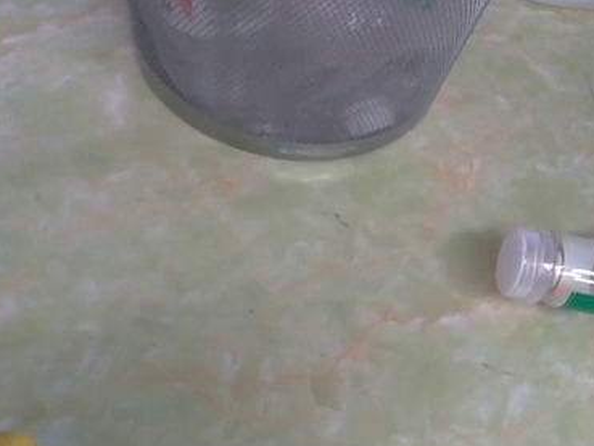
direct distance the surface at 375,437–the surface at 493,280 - 12.0 cm
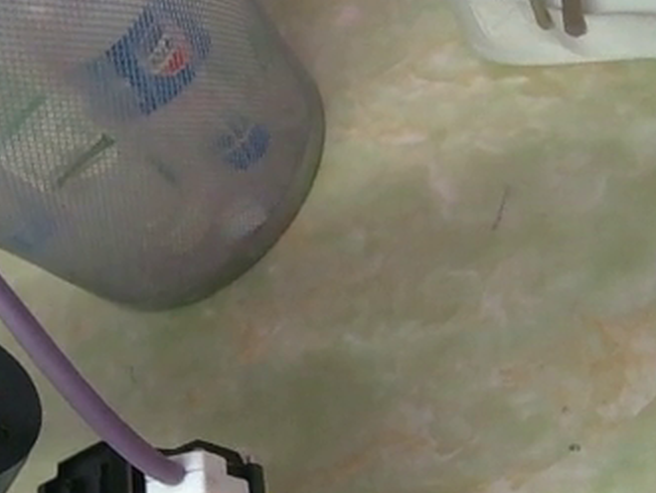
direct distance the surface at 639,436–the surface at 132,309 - 32.3 cm
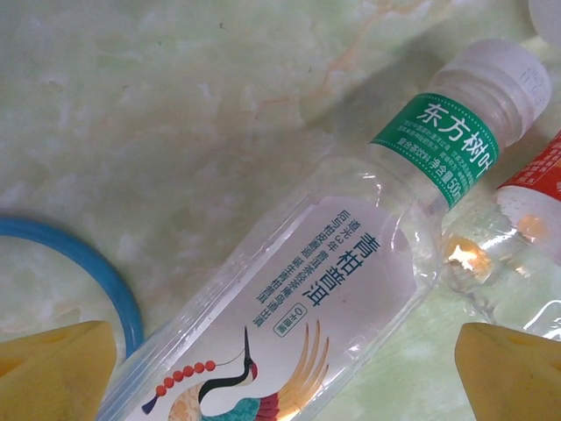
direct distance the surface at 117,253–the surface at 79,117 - 6.6 cm
